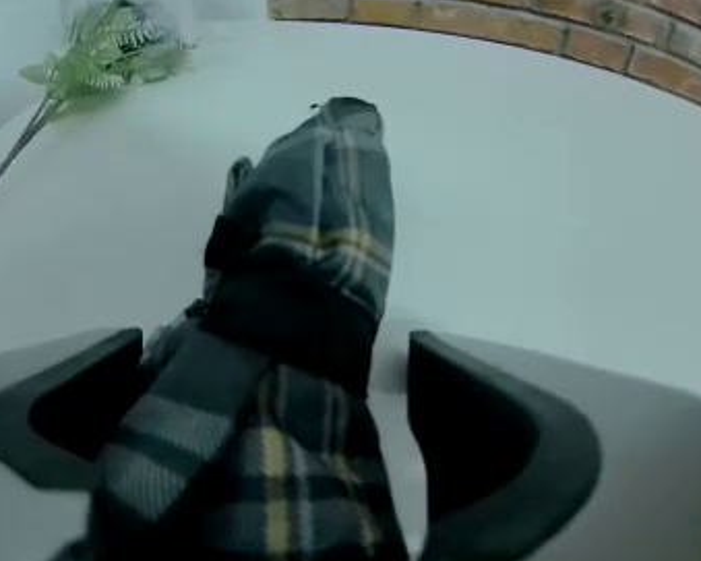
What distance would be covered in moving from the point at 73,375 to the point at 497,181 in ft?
0.68

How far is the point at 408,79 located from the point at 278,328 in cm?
22.3

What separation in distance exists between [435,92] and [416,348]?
0.19 meters

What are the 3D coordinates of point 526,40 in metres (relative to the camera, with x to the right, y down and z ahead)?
(0.312, -0.353, 0.397)

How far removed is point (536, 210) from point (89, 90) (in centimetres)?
34.4

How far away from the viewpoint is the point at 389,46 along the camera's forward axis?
0.839ft

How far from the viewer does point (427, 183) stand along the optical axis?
0.538ft

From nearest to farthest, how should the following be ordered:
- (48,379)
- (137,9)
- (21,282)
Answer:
(48,379) < (21,282) < (137,9)

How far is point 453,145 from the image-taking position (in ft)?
0.59

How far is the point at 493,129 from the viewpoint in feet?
0.62

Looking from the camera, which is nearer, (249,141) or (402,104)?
(249,141)

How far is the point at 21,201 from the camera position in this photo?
0.455 ft

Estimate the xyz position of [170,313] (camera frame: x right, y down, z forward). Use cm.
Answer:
(-7.4, 1.8, 12.1)

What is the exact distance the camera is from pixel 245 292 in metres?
0.10

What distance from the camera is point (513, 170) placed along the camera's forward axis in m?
0.17

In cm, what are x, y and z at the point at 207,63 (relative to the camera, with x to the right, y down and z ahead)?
(-13.9, -21.5, 24.0)

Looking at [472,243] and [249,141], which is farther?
[249,141]

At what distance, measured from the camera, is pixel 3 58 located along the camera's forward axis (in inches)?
7.05

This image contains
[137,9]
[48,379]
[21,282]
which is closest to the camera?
[48,379]

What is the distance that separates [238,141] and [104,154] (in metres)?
0.10

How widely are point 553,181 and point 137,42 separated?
0.34 metres

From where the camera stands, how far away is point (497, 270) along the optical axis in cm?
14.1

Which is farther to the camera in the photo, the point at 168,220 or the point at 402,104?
the point at 402,104
